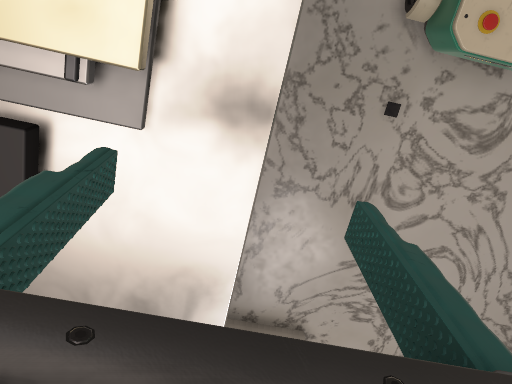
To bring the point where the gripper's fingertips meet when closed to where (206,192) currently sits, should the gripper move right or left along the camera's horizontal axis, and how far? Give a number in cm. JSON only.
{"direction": "left", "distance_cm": 2.7}

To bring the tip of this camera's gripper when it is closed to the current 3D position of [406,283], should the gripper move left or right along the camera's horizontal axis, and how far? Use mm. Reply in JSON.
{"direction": "right", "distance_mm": 66}

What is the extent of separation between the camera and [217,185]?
29.2cm

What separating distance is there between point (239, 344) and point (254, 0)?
231mm

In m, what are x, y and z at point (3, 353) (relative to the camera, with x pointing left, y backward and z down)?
(0.040, -0.060, 0.025)

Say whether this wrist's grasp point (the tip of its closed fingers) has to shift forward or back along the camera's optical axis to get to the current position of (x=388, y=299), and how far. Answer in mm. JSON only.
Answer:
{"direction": "back", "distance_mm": 55}

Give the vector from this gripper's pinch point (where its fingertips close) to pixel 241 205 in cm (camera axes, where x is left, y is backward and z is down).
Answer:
(0.1, -9.0, 0.8)

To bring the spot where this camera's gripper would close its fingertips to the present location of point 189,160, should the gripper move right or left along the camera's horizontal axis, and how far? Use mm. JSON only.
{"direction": "left", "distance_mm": 39}

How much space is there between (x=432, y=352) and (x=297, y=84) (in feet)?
3.399

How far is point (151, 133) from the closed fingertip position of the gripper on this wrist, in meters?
0.104

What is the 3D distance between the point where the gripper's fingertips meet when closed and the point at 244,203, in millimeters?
90

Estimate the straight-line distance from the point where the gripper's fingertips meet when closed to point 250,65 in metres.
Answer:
0.104

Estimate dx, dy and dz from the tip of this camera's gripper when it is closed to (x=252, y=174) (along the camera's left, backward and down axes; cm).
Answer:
(-0.8, -8.1, -1.5)

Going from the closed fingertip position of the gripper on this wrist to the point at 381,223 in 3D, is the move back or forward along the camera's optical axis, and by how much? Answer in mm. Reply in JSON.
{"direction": "back", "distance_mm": 24}

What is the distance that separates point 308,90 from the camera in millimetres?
1097

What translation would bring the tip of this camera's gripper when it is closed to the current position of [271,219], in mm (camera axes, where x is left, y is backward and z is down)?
(-61, -1031, 87)

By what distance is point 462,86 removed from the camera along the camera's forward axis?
1.103 m

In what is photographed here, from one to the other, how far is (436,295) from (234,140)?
183 millimetres

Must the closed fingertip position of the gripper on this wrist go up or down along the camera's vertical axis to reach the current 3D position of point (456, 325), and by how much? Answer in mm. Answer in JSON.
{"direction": "down", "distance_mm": 38}

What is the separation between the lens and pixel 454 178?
120.3 cm
